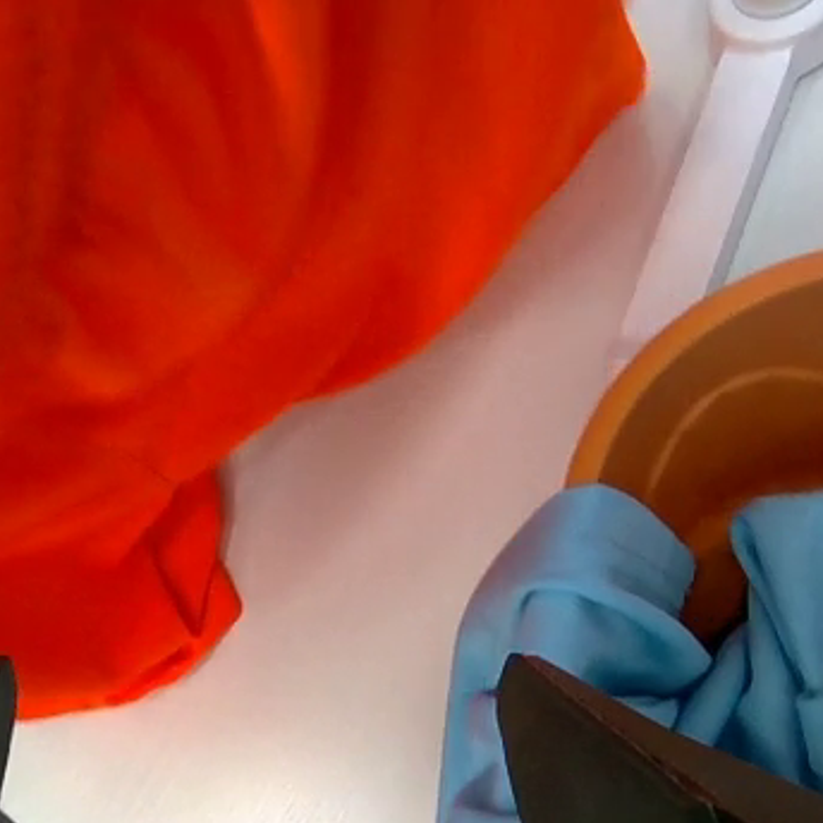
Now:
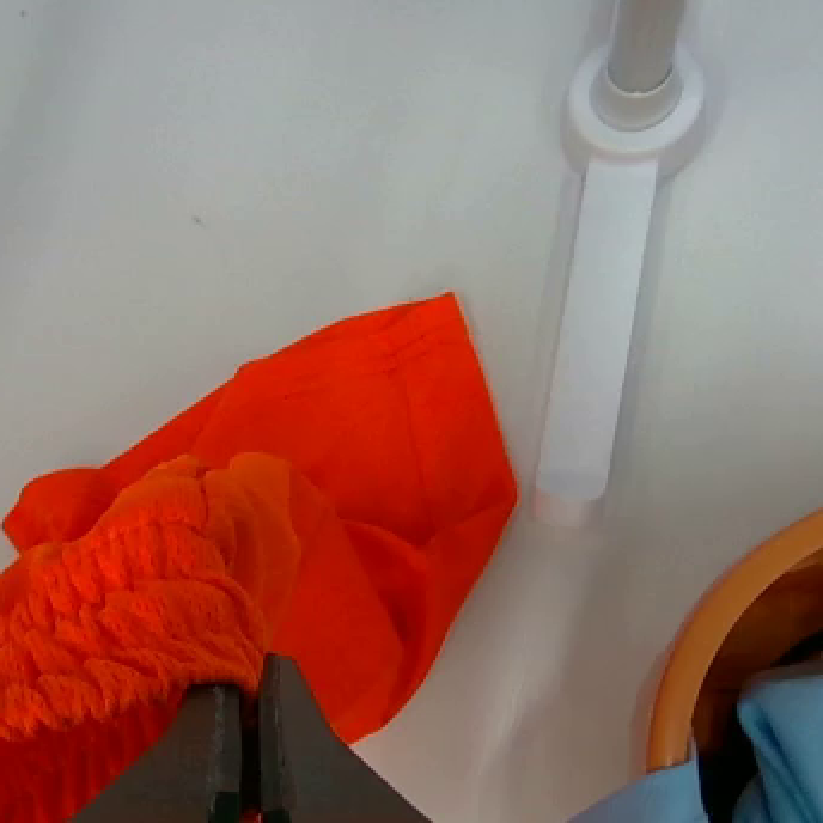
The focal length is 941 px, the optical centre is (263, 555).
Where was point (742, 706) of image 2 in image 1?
[733, 522]
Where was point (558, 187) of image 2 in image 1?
[694, 84]
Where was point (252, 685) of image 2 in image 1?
on the gripper
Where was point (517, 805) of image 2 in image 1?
hidden
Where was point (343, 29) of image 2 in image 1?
out of view
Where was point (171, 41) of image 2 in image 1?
out of view
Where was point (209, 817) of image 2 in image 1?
on the gripper
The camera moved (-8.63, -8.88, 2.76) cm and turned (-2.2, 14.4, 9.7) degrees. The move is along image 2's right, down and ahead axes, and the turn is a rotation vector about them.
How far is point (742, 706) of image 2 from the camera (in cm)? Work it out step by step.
Match in image 1: (733, 522)
Lens distortion: small
With the camera's turn undone = (733, 522) rotated by (2.2, -14.4, -9.7) degrees = (454, 437)
Parallax in x = 454 - 742 = -288 px
Pixels from centre = 454 - 263 = 191 px
Depth = (focal length · move right - pixels from centre · move ahead) / parallax = (941 · (-8.63) - 191 · 2.76) / (-288) = (-8120.83 - 527.16) / (-288) = -8647.99 / (-288) = 30.0 cm
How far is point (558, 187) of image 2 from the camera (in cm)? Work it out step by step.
Match in image 1: (694, 84)
Lens distortion: small
With the camera's turn undone = (694, 84) rotated by (2.2, -14.4, -9.7) degrees = (357, 28)
Parallax in x = 357 - 558 = -201 px
Pixels from centre = 357 - 263 = 94 px
Depth = (focal length · move right - pixels from centre · move ahead) / parallax = (941 · (-8.63) - 94 · 2.76) / (-201) = (-8120.83 - 259.44) / (-201) = -8380.27 / (-201) = 41.7 cm
